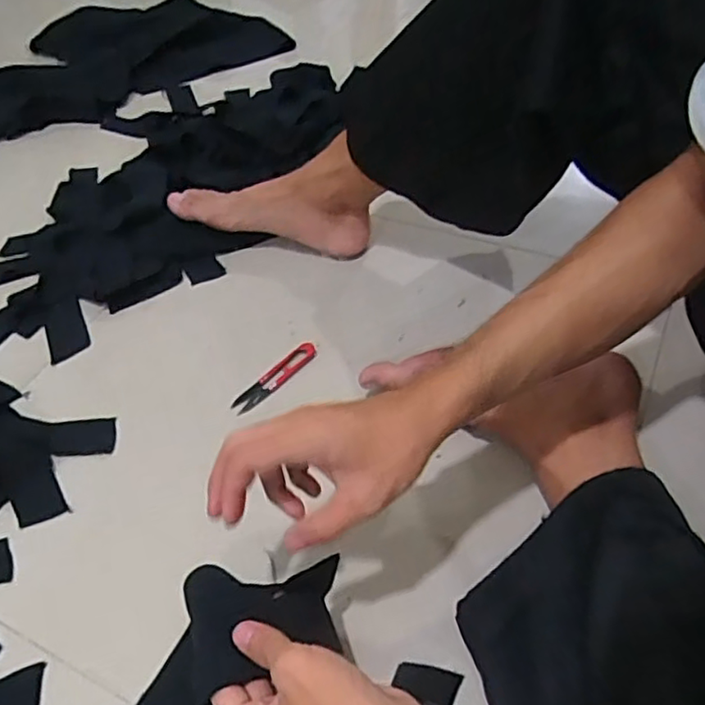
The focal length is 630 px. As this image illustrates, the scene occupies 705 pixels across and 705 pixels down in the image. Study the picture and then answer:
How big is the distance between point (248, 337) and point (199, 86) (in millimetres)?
631

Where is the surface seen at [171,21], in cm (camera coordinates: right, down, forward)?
(-35.6, -65.2, 124.7)

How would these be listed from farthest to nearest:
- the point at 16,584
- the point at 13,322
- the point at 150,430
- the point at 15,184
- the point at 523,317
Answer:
the point at 15,184 → the point at 13,322 → the point at 150,430 → the point at 16,584 → the point at 523,317

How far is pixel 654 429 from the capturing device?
590 mm

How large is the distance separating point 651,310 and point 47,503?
536 mm

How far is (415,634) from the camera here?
0.481 m

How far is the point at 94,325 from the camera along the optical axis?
73.5cm

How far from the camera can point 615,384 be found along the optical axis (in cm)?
54.9

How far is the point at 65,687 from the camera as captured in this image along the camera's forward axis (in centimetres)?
47.9

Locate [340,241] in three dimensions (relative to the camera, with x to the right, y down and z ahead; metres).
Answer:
(-0.014, -0.134, 0.763)

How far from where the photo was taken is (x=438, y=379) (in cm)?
40.8

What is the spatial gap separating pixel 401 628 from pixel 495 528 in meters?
0.112

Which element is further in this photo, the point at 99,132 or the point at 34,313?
the point at 99,132

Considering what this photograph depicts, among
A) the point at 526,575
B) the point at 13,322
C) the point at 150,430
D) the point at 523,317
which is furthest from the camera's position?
the point at 13,322

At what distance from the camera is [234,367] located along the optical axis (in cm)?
68.7

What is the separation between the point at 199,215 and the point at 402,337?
1.030ft

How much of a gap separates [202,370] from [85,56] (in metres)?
0.830

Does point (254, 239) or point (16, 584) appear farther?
point (254, 239)

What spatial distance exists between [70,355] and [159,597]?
0.317 m

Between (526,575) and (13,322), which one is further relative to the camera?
(13,322)

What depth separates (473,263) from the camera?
0.760 m

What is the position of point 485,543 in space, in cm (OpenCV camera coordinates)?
(11.0, 15.7, 52.2)

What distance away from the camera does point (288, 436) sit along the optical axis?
15.42 inches
